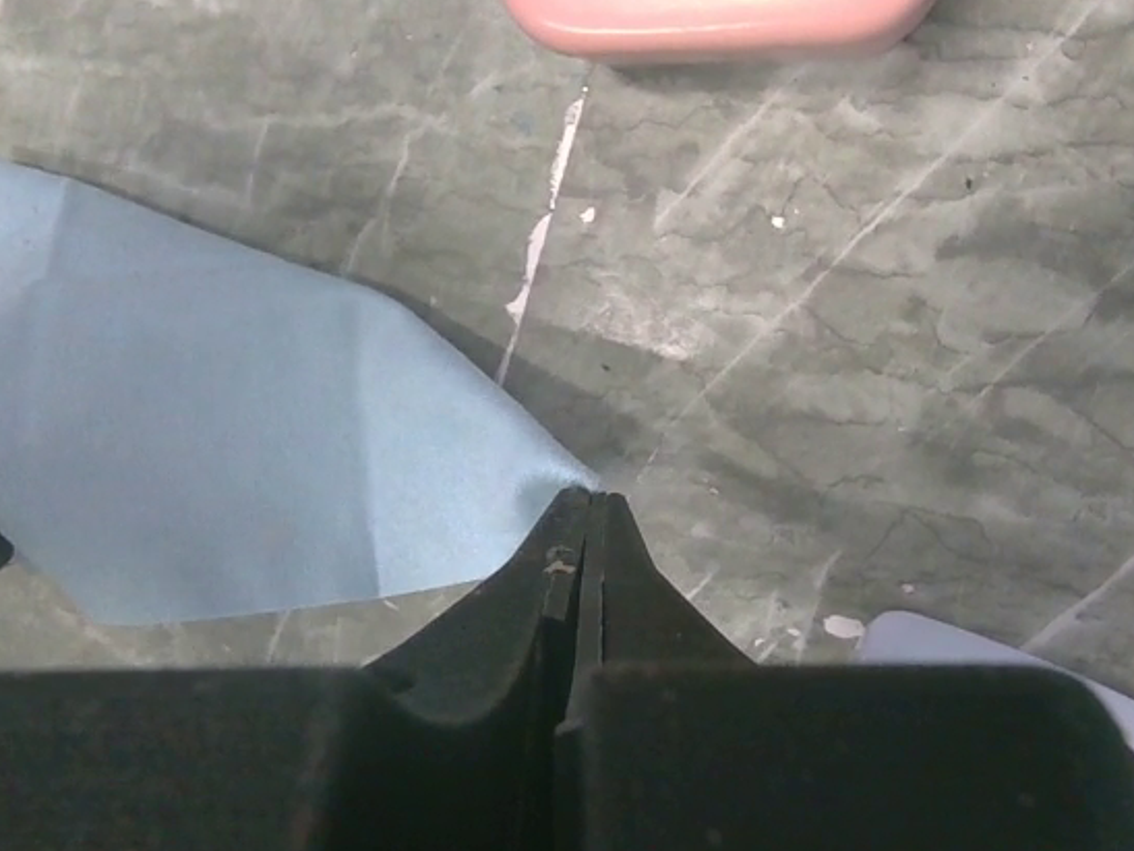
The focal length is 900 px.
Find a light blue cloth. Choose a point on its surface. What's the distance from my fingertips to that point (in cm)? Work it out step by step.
Where the fingertips would meet: at (588, 506), depth ≈ 14.9 cm
Light blue cloth: at (230, 448), depth ≈ 17.1 cm
Forward = object depth − fingertip depth = 17.1 − 14.9 = 2.2 cm
Right of the fingertips ≈ -6.9 cm
Down from the fingertips ≈ -0.8 cm
Straight-line distance = √(forward² + right² + down²) = √(2.2² + (-6.9)² + (-0.8)²) = 7.3 cm
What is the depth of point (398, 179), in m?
0.185
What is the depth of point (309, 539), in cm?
17.1
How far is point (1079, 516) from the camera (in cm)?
16.3
